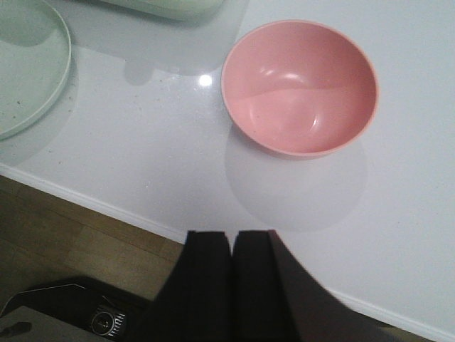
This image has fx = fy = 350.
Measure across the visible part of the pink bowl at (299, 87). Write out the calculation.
Physical size ~ 13.2 cm
Edges: (222, 73), (376, 102)
Apparent size = sqrt((376 - 222)**2 + (102 - 73)**2) = 157 px
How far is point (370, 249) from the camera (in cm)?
31.0
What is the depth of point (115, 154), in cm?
33.6
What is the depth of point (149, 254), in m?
1.073
